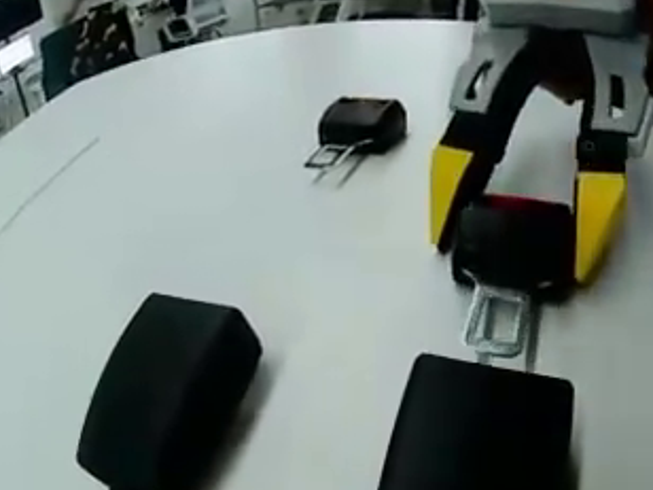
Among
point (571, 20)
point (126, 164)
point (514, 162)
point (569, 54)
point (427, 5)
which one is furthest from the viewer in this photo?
point (427, 5)

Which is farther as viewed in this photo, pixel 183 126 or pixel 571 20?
pixel 183 126

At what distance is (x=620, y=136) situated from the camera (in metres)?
0.165

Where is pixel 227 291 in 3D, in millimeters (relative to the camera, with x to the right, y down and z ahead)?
(-46, 20, 204)

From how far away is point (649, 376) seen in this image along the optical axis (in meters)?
0.130

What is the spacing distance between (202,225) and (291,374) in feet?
0.398

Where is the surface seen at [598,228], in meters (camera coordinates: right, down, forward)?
(0.110, -0.011, 0.161)

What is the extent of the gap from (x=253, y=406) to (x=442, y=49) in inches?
17.92

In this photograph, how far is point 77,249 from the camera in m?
0.268

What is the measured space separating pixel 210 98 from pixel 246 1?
441.3 cm

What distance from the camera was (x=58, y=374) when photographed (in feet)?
0.614

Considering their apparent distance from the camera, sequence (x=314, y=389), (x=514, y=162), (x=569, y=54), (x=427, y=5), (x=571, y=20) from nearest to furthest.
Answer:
(x=314, y=389) < (x=571, y=20) < (x=569, y=54) < (x=514, y=162) < (x=427, y=5)

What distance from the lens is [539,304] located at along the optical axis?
0.546 feet

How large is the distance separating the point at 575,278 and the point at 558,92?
13.5 cm

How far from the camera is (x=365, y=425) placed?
0.140 meters

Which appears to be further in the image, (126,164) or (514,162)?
(126,164)

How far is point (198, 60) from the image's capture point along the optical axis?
0.629 meters

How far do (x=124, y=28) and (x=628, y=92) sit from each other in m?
3.385

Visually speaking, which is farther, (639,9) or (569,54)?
(569,54)

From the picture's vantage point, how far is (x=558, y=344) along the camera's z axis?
0.490 feet

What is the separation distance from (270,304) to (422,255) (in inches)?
2.81

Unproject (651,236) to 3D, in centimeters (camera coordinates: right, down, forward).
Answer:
(16.5, -1.2, 18.8)

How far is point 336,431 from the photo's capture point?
0.140 meters
